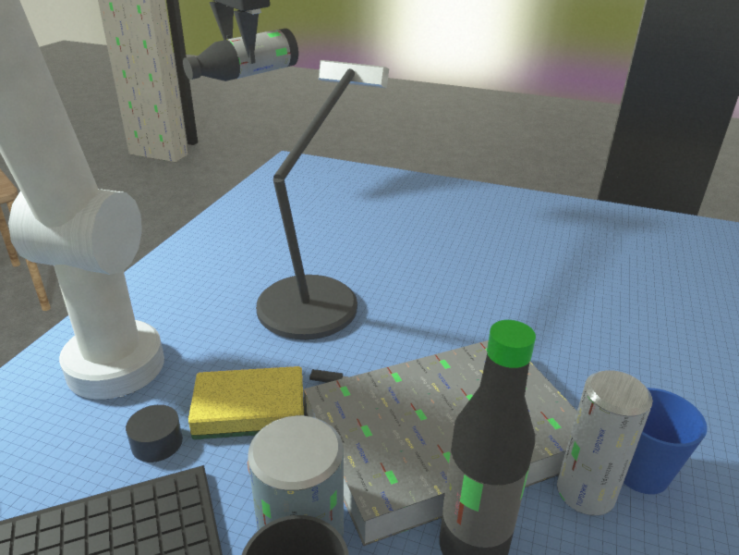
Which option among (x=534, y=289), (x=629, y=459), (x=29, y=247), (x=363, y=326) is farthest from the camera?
(x=534, y=289)

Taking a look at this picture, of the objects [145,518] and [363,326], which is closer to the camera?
[145,518]

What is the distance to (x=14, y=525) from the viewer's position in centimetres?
52.3

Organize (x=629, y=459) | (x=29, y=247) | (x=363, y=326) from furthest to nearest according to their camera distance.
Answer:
(x=363, y=326) → (x=29, y=247) → (x=629, y=459)

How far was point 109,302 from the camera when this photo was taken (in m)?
0.634

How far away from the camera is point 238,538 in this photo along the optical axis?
53.3cm

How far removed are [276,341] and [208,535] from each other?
27.7cm

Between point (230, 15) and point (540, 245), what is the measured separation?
1.922 feet

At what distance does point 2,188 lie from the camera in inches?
77.80

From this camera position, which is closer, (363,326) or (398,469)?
(398,469)

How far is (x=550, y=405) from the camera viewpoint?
62.7 cm

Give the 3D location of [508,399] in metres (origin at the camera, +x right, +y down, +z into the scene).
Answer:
(0.095, 0.083, 0.419)

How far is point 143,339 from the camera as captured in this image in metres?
0.703

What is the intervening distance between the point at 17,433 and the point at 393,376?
0.390 meters

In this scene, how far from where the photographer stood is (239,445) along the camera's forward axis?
0.620m

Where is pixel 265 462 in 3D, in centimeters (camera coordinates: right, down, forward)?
(-7.9, 14.0, 46.5)

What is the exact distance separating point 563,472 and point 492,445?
16.9 cm

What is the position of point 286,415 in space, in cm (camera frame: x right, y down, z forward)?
(-8.3, 13.9, 62.0)

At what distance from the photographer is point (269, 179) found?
1.161 meters

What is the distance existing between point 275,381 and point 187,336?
0.551 ft

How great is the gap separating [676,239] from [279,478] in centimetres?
81.4

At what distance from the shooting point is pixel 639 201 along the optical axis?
4.744 feet
